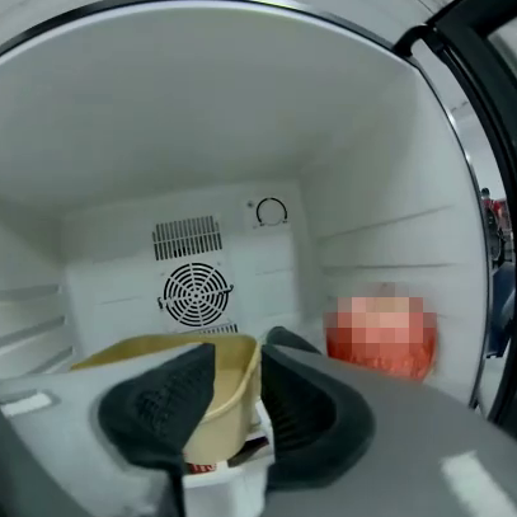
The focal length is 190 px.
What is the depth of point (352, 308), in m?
0.118
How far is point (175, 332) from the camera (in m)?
0.229
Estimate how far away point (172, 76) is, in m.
0.087
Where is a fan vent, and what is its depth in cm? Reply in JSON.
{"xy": [191, 291], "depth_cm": 23.8}
